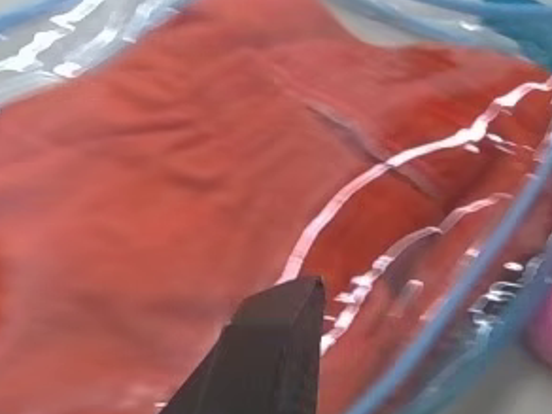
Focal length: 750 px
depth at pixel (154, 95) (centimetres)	26
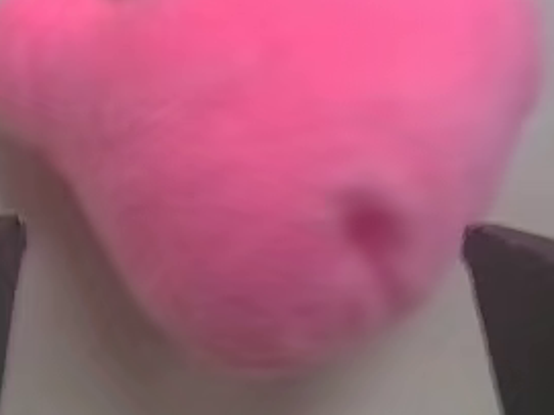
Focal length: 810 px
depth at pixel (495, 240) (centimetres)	10
